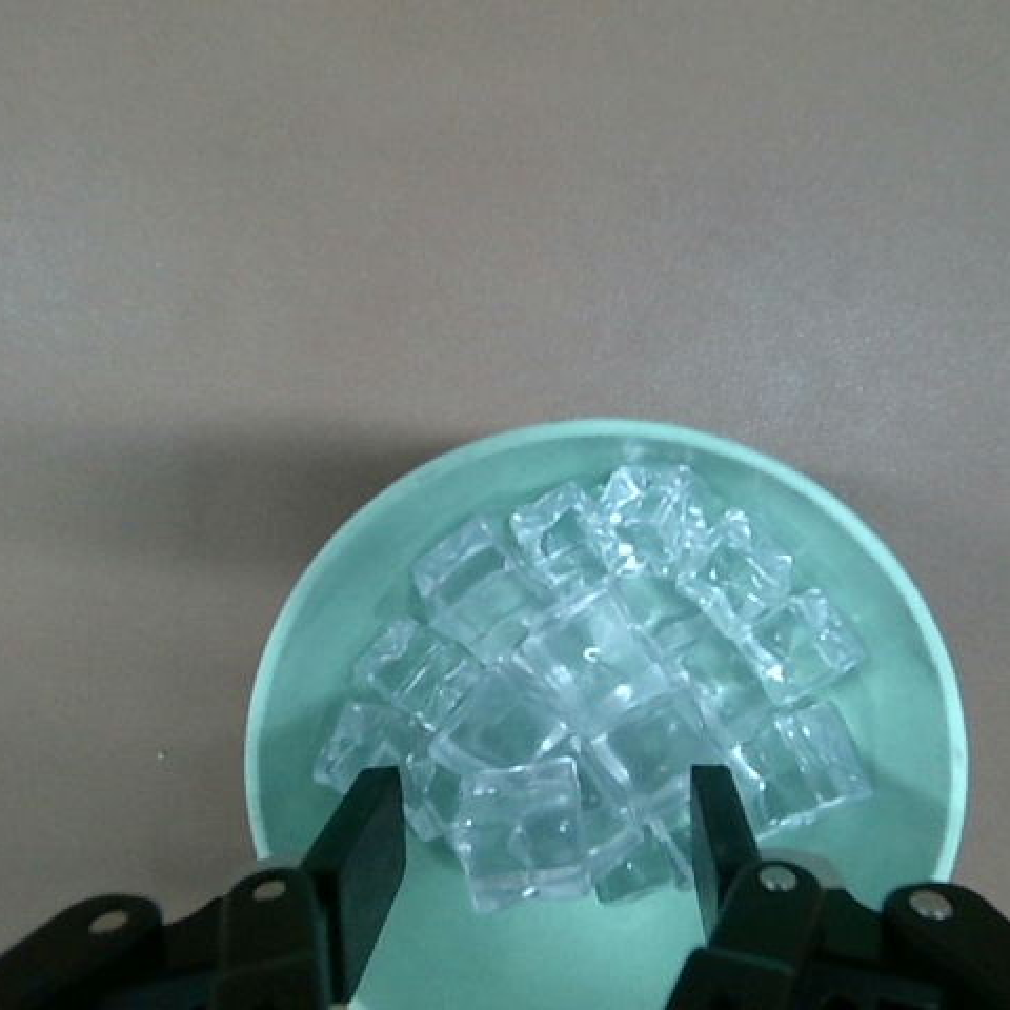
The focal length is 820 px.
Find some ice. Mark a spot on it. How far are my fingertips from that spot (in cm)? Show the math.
Where the fingertips would meet: at (544, 804), depth ≈ 16.4 cm
Ice: at (516, 840), depth ≈ 17.4 cm
Ahead = object depth - fingertip depth = 17.4 - 16.4 = 1.0 cm
Right of the fingertips ≈ -0.7 cm
Down from the fingertips ≈ 1.2 cm
Distance = √(ahead² + right² + down²) = √(1.0² + (-0.7)² + 1.2²) = 1.7 cm
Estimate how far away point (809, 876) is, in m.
0.11
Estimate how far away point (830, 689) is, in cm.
17.3
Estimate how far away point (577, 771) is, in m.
0.17
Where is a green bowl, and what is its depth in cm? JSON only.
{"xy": [577, 956], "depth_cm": 17.7}
